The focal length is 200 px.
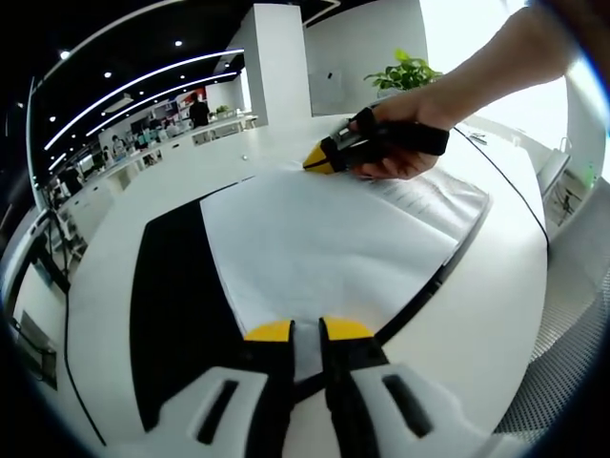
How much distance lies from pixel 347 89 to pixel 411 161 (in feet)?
10.387

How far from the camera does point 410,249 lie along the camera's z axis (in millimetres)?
154

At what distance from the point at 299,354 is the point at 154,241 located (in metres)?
0.240

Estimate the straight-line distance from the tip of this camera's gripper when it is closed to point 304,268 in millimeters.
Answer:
50

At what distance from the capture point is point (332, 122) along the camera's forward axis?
82.2cm

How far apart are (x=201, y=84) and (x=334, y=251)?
6994 mm

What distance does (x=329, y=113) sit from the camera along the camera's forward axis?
10.034 ft

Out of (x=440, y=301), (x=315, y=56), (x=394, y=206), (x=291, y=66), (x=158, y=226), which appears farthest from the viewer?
(x=315, y=56)

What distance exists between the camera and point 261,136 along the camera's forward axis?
2.219ft

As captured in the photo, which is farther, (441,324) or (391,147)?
(391,147)

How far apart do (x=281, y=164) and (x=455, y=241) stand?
297mm

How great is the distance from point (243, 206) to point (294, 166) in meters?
0.125

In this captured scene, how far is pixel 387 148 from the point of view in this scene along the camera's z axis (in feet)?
0.734

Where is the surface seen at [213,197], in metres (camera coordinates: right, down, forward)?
(-0.150, -0.048, 0.291)

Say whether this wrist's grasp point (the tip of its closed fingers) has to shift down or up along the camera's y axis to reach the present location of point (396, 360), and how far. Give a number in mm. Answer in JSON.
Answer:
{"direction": "down", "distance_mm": 21}

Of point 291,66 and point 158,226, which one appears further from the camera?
point 291,66

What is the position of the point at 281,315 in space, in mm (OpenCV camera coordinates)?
(-18, 59, 126)

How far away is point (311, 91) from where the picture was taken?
3083 mm

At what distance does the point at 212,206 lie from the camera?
0.268 meters

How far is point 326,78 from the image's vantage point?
106.33 inches

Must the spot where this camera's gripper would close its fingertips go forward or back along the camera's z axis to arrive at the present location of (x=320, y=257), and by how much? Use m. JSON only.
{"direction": "forward", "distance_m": 0.049}

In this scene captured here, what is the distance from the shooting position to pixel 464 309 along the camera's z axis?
10.7 centimetres

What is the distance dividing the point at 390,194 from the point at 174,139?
249.9 cm

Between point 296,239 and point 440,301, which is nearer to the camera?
point 440,301

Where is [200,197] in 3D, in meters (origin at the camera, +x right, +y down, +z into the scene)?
(-0.181, -0.052, 0.303)

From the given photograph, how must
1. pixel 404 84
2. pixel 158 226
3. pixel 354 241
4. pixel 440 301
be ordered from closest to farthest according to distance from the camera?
pixel 440 301
pixel 354 241
pixel 158 226
pixel 404 84

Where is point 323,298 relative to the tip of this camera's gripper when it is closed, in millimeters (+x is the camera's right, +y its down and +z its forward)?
(8, -10, 18)
